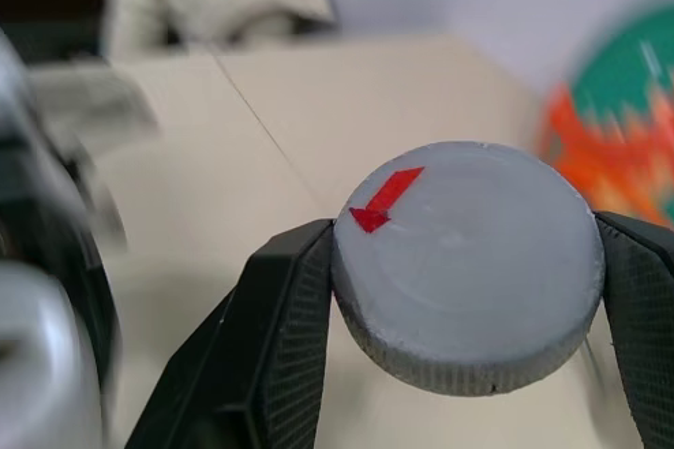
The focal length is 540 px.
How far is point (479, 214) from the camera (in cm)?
9.8
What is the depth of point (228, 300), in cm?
7.5
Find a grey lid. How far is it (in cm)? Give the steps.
Location: (467, 261)
Opposite edges: (333, 268), (603, 268)
Span in the image = 603 − 333 = 270 px
Physical span ≈ 4.7 cm
Depth = focal length × physical span ÷ span in the image = 540 × 4.7 ÷ 270 = 9.4 cm
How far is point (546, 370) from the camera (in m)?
0.09
